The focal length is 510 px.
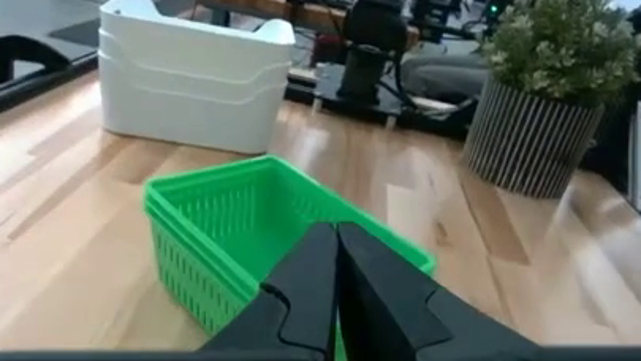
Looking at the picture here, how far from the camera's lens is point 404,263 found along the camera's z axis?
84mm

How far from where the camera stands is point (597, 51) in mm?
552

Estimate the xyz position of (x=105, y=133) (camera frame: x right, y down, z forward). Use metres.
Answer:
(-0.230, -0.050, 0.532)

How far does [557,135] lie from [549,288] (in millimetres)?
207

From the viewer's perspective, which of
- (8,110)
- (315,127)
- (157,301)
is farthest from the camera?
(315,127)

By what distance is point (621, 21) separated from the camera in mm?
561

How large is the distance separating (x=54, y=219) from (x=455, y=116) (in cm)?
55.8

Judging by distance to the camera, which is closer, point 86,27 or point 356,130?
point 356,130

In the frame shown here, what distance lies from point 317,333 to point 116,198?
411 millimetres

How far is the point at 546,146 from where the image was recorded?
1.956 ft

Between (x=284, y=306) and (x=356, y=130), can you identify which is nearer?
(x=284, y=306)

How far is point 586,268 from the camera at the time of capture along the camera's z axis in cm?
50.2

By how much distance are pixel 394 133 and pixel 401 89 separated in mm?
78

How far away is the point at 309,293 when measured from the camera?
2.84 inches

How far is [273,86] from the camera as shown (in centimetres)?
52.6

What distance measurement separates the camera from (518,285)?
449 millimetres

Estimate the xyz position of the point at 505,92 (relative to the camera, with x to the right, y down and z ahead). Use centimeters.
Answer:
(21.2, -10.2, 59.6)

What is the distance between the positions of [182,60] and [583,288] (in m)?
0.43

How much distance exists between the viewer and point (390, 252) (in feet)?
0.29

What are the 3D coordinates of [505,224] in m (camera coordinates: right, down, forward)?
(0.193, 0.045, 0.549)

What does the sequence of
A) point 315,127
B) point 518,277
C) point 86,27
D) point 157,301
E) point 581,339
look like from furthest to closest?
point 86,27
point 315,127
point 518,277
point 581,339
point 157,301

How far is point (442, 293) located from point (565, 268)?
477 mm
